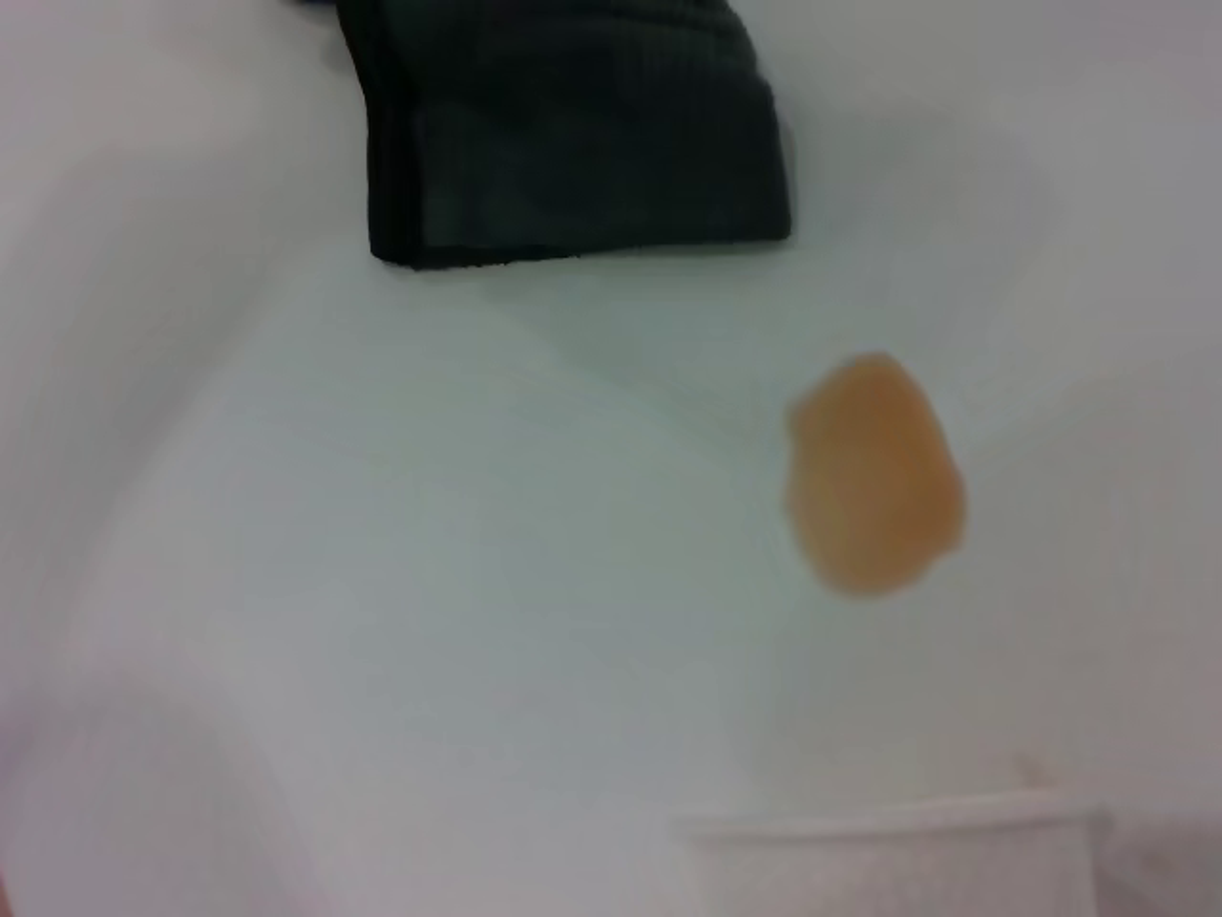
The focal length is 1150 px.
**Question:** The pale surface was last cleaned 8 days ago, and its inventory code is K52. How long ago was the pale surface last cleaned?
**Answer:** 8 days ago

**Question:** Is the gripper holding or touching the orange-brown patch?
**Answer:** No, nothing is touching the orange-brown patch, which sits by itself on the pale surface.

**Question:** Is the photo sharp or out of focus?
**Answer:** It is out of focus, with most shapes looking soft and blurred.

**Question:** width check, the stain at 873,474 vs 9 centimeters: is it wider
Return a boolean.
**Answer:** false

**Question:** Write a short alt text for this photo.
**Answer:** A blurry view of a pale surface with an orange-brown patch, a dark object at the top and a whitish item at the bottom.

